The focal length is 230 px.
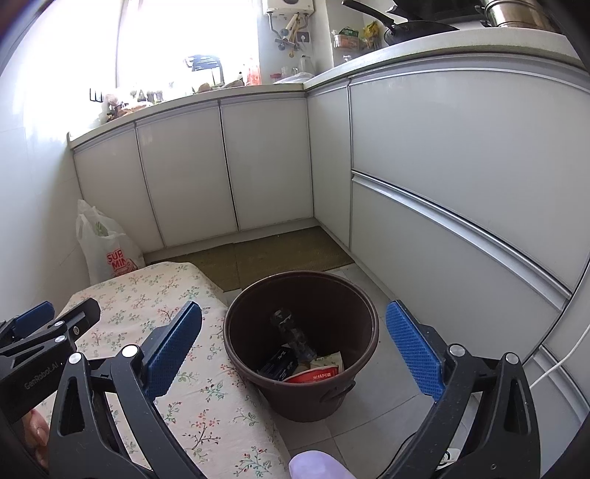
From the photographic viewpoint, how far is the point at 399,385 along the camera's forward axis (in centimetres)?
47.0

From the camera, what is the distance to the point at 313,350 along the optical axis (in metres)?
0.514

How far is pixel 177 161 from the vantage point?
89.0 cm

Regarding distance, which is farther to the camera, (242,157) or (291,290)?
(242,157)

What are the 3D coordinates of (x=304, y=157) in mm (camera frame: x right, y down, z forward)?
(43, -414, 1067)

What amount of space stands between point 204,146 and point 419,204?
890mm

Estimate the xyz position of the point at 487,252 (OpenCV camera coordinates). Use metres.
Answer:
(0.360, 0.020, 0.314)

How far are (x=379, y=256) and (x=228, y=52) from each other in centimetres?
160.3

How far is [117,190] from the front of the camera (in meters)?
0.832

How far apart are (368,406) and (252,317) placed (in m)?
0.372

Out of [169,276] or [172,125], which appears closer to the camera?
[169,276]

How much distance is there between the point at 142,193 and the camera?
89.0cm

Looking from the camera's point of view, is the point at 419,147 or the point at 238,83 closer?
the point at 419,147

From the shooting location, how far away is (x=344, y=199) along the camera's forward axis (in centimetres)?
85.8

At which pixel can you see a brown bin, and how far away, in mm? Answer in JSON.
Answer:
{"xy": [301, 343], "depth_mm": 492}

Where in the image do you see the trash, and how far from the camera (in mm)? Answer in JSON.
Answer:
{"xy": [306, 363], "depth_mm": 519}

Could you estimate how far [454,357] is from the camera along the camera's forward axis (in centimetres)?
5.7

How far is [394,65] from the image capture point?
39.4cm

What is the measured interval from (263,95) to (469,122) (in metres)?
0.875
